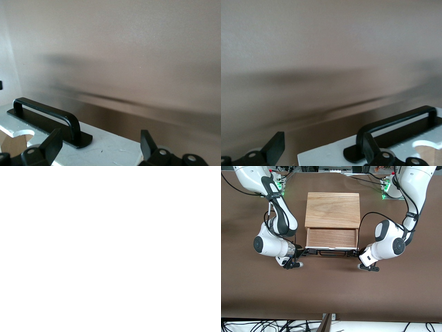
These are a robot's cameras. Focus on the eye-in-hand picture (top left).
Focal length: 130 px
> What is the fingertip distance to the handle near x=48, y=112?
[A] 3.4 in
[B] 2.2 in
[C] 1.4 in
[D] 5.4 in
[A]
